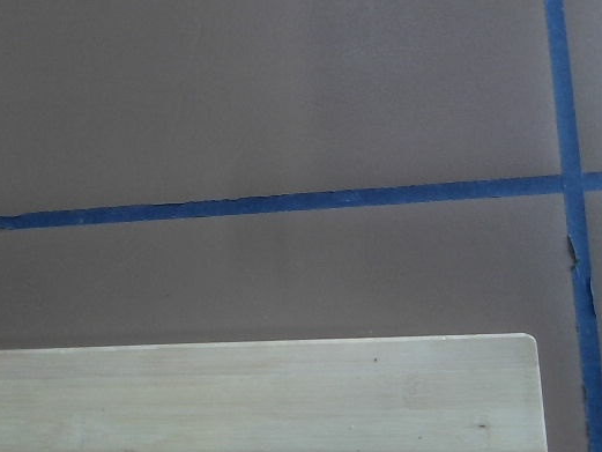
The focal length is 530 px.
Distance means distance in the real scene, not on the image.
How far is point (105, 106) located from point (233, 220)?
0.379 ft

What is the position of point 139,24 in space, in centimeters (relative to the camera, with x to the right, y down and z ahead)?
(-10.6, -13.2, 35.2)

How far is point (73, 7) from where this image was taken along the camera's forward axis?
36.3cm

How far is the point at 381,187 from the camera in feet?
1.01

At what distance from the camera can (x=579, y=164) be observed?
0.939ft

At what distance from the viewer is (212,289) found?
0.32m

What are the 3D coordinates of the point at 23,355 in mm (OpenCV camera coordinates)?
(-161, 75, 321)

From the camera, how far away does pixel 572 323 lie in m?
0.28

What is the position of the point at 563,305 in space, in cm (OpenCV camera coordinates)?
(13.9, 4.2, 27.9)

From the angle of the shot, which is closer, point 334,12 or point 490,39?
point 490,39

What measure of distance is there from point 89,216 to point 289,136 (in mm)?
135

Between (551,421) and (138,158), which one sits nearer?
(551,421)

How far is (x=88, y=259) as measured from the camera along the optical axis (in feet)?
1.10

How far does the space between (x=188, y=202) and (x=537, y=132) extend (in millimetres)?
208

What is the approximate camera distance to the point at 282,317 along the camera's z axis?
0.31 m

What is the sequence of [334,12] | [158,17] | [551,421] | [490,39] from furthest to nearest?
[158,17] > [334,12] > [490,39] > [551,421]

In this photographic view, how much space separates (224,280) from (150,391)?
0.07m

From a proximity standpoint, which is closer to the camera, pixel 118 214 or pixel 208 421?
pixel 208 421

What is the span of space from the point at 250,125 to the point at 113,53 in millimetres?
107

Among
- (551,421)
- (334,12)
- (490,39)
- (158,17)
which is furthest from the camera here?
(158,17)

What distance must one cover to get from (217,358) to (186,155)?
0.12 m

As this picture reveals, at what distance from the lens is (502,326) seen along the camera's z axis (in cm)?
28.3

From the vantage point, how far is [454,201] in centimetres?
29.7
